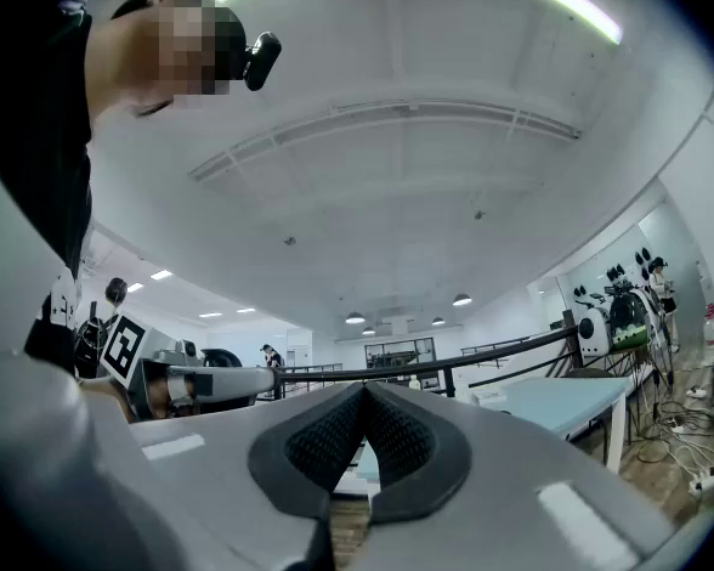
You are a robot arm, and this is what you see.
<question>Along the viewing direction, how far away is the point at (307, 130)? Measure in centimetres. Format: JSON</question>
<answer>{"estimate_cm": 182.2}</answer>
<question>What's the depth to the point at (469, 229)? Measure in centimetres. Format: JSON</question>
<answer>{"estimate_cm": 379.6}</answer>
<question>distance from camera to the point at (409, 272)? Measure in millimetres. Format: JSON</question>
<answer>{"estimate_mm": 5427}</answer>
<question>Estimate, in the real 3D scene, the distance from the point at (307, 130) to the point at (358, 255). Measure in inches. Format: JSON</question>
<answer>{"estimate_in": 119.8}</answer>
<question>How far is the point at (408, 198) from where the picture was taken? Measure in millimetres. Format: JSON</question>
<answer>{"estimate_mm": 3070}</answer>
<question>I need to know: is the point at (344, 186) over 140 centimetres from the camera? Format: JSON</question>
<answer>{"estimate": true}</answer>
